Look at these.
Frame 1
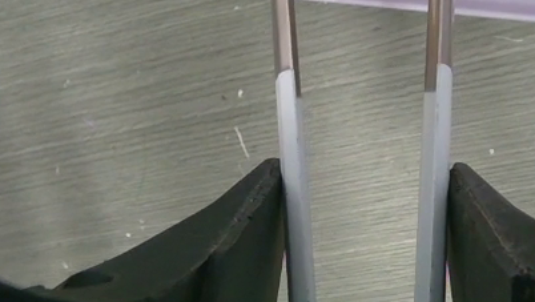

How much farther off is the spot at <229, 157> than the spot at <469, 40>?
5.3 centimeters
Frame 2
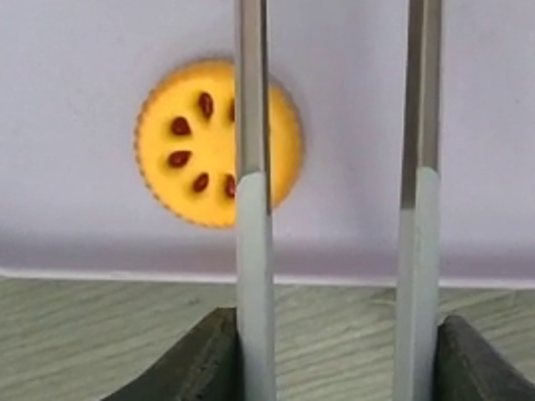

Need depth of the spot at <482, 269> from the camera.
23.5 centimeters
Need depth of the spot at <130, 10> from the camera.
24.2 centimeters
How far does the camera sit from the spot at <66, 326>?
26.8 centimeters
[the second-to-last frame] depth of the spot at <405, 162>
27.3 centimeters
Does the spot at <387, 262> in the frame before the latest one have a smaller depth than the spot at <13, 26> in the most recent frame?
No
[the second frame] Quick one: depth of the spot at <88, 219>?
25.6 centimeters
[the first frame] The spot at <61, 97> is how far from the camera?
32.1 centimeters
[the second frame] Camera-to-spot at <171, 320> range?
26.1 centimeters
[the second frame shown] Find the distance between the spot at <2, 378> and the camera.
27.5 centimeters
